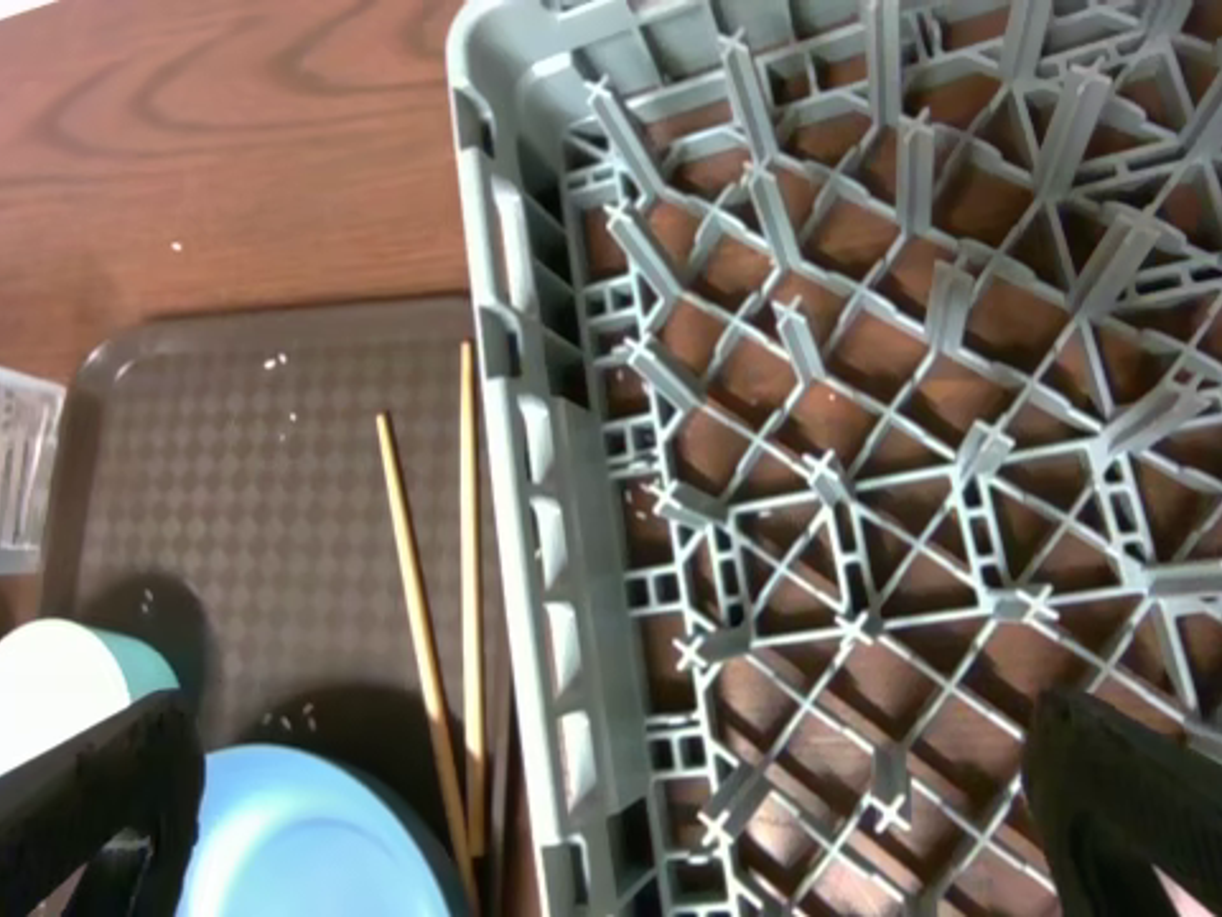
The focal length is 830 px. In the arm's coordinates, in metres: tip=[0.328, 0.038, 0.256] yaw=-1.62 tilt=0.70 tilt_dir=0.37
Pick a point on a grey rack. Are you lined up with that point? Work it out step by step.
Grey rack: at (691, 131)
Where the gripper would land, going straight down: (824, 663)
Gap right in the image ~ -0.052 m
Gap up in the image ~ 0.242 m
Image right, in the arm's axes = (cos(yaw), sin(yaw)) = (cos(-1.62), sin(-1.62)) = (-0.049, -0.999)
Image up, in the arm's axes = (-sin(yaw), cos(yaw)) = (0.999, -0.049)
Move = gap right * image right + gap up * image up = -0.052 * (-0.049, -0.999) + 0.242 * (0.999, -0.049) = (0.244, 0.040) m
Goal = tip + move = (0.328, 0.038) + (0.244, 0.040) = (0.572, 0.078) m
Length of the move = sqrt(0.244**2 + 0.040**2) = 0.247 m
Lined up (within 0.02 m)? 0.247 >= 0.02, so no
